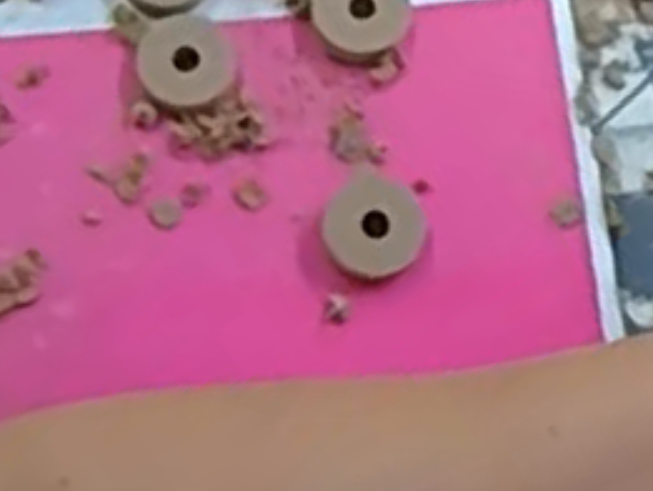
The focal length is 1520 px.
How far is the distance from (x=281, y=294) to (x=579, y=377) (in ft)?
0.494

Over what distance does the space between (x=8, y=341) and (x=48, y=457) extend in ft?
0.501

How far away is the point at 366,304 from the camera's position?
527 millimetres

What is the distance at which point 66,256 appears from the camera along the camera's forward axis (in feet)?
1.716

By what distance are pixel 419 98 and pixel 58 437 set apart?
0.226 m

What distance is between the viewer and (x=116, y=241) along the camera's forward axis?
1.730 ft

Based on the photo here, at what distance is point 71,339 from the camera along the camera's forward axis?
51.6cm

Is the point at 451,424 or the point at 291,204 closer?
the point at 451,424

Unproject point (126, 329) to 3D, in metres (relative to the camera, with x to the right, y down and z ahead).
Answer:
(-0.069, 0.029, 0.520)

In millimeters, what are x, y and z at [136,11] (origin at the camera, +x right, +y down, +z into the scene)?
(-69, -85, 549)

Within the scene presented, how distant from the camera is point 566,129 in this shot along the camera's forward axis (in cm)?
54.8

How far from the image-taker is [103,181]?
0.533 meters

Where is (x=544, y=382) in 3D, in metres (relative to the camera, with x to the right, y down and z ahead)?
(0.056, 0.035, 0.401)

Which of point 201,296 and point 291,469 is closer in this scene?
point 291,469

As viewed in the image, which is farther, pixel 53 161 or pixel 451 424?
pixel 53 161

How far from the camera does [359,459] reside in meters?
0.381

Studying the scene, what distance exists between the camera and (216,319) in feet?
1.715

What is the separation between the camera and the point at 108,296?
522 mm

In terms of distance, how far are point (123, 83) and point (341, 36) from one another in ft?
0.264

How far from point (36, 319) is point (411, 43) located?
16.7 centimetres

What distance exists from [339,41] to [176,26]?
59mm
